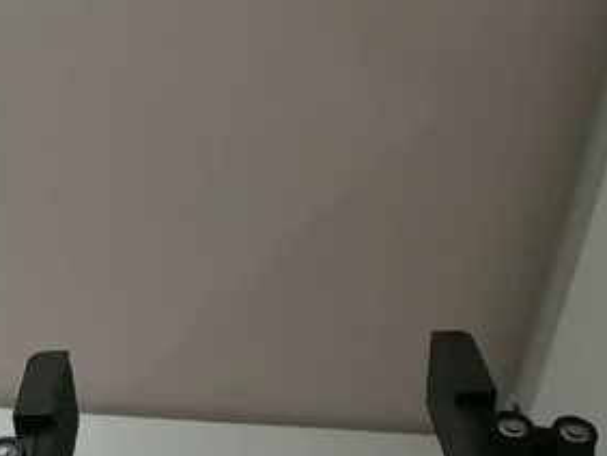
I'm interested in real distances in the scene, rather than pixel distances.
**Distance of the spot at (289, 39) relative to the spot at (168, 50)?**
Around 2.9 in.

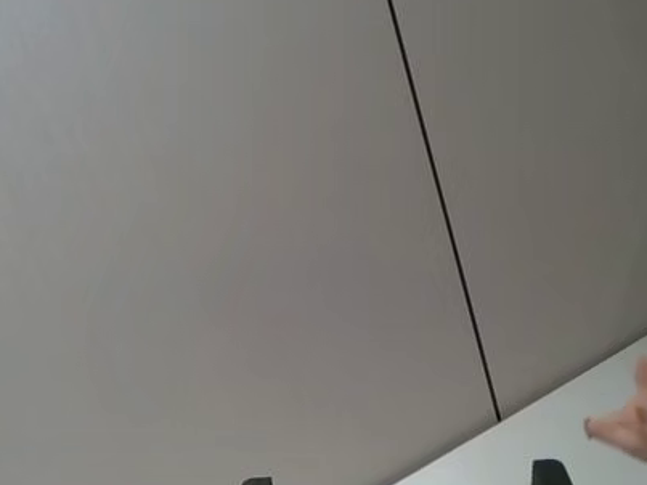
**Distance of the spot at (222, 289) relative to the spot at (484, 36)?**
Around 12.1 in.

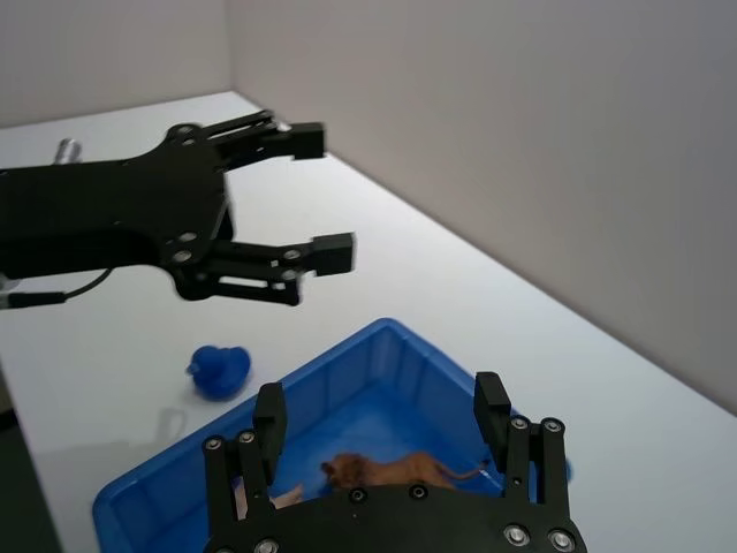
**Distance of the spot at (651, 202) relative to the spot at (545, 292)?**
Around 6.3 in.

